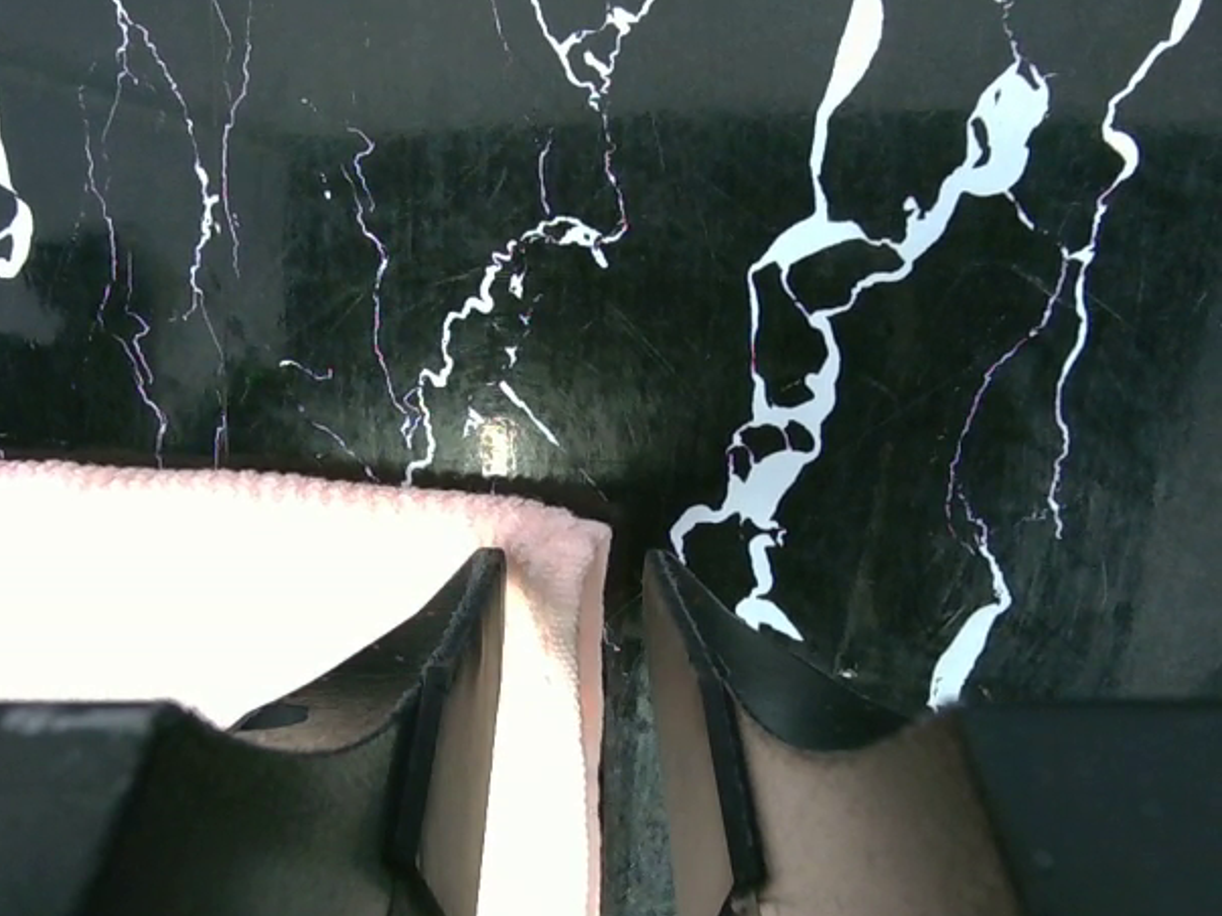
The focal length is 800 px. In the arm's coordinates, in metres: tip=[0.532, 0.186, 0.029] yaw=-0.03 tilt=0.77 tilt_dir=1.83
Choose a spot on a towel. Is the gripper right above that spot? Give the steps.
Towel: at (205, 590)
Where the gripper would land: (578, 564)
Gap right in the picture ≈ -0.089 m
Gap up in the picture ≈ -0.012 m
Picture right, in the arm's axes = (cos(yaw), sin(yaw)) = (cos(-0.03), sin(-0.03)) = (1.000, -0.030)
Picture up, in the arm's axes = (-sin(yaw), cos(yaw)) = (0.030, 1.000)
Move = gap right × picture right + gap up × picture up = -0.089 × (1.000, -0.030) + (-0.012) × (0.030, 1.000) = (-0.089, -0.009) m
Target = tip + move = (0.532, 0.186) + (-0.089, -0.009) = (0.443, 0.177) m
Length of the move = √((-0.089)² + (-0.009)²) = 0.089 m
Lined up (within 0.02 m)? 0.089 ≥ 0.02, so no
